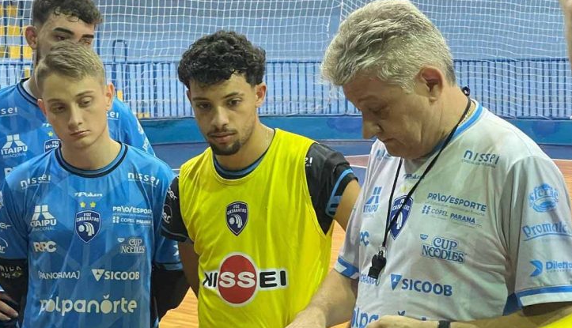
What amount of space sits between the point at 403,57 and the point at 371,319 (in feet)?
2.00

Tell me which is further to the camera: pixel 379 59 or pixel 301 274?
pixel 301 274

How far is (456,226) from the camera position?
69.1 inches

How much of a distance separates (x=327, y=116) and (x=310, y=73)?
151 cm

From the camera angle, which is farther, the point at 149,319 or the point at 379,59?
the point at 149,319

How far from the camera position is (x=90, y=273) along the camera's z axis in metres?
2.75

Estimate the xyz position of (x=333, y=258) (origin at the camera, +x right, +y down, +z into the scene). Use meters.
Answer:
(0.37, 0.73, 6.21)

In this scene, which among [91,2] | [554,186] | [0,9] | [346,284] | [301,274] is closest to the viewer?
[554,186]

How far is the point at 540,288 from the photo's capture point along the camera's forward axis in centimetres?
163

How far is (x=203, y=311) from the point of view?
8.52 ft

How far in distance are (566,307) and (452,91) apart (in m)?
0.55

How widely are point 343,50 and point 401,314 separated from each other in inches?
24.2

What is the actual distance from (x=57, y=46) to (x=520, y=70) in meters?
13.3

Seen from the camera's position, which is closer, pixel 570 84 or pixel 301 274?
pixel 301 274

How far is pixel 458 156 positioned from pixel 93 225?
57.1 inches

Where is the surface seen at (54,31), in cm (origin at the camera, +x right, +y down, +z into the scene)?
(-95, -55, 330)

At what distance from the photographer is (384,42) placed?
179cm

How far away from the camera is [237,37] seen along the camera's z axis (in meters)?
2.75

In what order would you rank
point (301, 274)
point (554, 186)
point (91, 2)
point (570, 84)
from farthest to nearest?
point (570, 84) → point (91, 2) → point (301, 274) → point (554, 186)

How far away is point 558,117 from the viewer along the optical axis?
1405cm

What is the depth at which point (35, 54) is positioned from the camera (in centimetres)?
341

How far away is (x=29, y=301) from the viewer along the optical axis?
2.76m

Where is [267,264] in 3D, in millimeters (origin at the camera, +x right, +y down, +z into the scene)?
(-61, 321, 2561)
